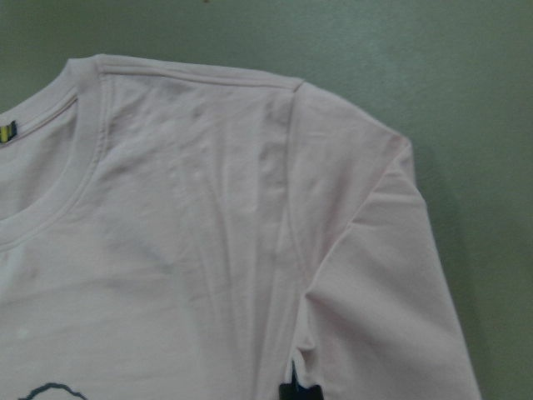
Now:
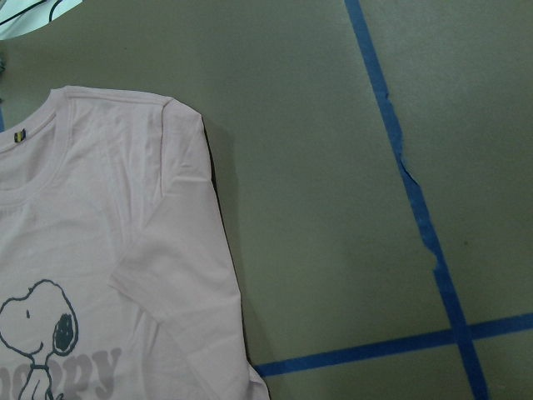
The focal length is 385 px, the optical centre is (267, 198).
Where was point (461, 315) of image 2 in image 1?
out of view
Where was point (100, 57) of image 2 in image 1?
[162, 12]
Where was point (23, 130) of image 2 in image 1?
[13, 123]
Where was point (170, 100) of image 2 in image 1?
[301, 83]
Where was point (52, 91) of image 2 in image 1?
[70, 61]
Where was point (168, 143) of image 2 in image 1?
[299, 153]
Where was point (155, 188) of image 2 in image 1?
[276, 228]
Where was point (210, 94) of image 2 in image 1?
[375, 76]
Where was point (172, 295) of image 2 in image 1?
out of view
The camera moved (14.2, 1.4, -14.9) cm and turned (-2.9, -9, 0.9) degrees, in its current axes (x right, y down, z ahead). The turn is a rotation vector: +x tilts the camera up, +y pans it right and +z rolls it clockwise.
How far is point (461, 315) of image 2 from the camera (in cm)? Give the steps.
In image 1: out of view, so can't triangulate
Depth: about 25.8 cm
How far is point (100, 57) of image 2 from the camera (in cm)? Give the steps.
In image 1: (162, 12)
Lens distortion: small
Without the rotation = (162, 12) rotated by (2.9, 9, -0.9) degrees = (220, -5)
Parallax in x = 220 - 100 = 120 px
Pixels from centre = 220 - 267 = -47 px
Depth = (focal length * move right - pixels from centre * move ahead) / parallax = (385 * 14.2 - (-47) * (-14.9)) / 120 = (5467 - 700.3) / 120 = 4766.7 / 120 = 39.7 cm
